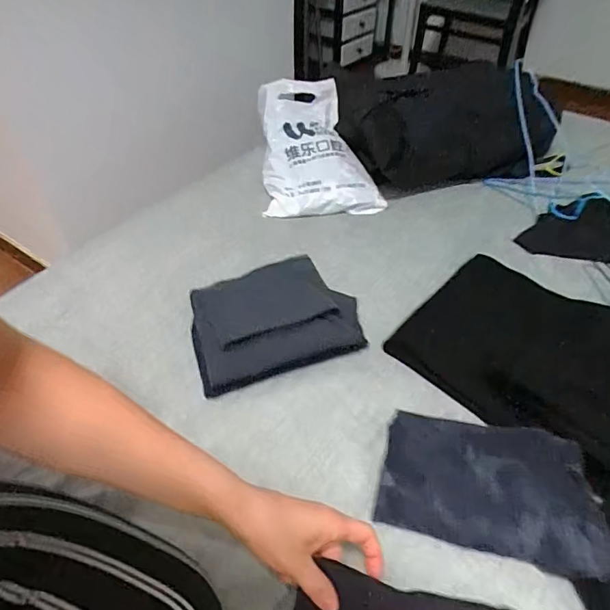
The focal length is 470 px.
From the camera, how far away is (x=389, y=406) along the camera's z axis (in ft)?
1.88

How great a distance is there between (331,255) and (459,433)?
38.5 cm

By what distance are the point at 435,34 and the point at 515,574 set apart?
2436mm

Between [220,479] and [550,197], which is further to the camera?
[550,197]

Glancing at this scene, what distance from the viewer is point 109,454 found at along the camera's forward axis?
0.37m

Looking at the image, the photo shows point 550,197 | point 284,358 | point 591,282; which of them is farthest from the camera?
point 550,197

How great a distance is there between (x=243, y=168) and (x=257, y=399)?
549 millimetres

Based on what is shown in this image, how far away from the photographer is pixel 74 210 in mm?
1020

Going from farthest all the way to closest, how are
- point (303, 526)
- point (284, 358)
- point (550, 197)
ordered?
1. point (550, 197)
2. point (284, 358)
3. point (303, 526)

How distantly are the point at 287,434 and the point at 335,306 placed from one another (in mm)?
177

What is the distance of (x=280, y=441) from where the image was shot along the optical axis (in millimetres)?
550

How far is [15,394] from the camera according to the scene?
1.129 ft

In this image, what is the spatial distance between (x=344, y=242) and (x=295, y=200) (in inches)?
5.30

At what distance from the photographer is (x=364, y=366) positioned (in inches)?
24.57

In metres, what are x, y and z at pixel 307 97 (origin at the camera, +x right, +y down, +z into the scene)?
(0.005, -0.417, 0.939)

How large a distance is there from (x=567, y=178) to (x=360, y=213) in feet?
1.44

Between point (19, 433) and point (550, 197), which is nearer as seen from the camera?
point (19, 433)

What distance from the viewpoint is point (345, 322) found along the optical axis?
611 mm

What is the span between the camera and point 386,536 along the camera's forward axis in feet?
1.55

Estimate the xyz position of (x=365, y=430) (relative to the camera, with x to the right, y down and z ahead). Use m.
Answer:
(0.072, 0.149, 0.556)

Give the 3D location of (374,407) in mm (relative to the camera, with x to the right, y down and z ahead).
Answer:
(85, 126, 574)

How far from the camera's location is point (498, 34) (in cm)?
182.1

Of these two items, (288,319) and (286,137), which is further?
(286,137)
